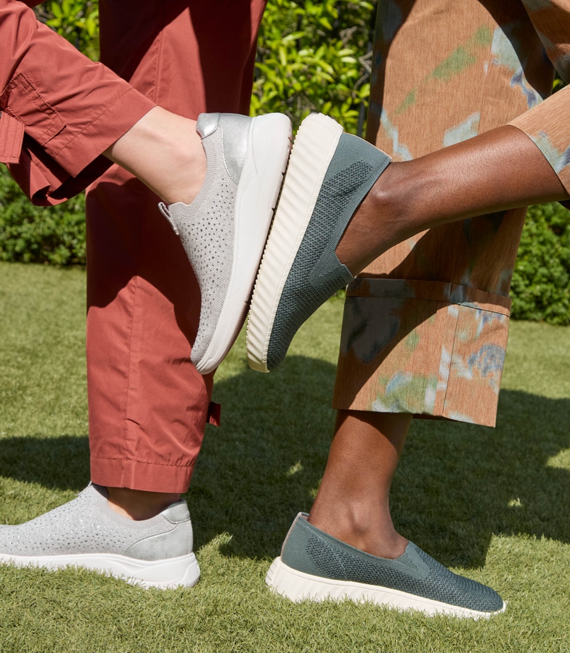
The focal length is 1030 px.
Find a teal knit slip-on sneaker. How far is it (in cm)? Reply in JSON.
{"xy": [308, 233], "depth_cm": 101.9}
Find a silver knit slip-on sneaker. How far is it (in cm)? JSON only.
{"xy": [231, 221], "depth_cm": 104.9}
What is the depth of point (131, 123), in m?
1.049
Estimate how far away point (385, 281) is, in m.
1.124
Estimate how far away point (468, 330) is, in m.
1.115
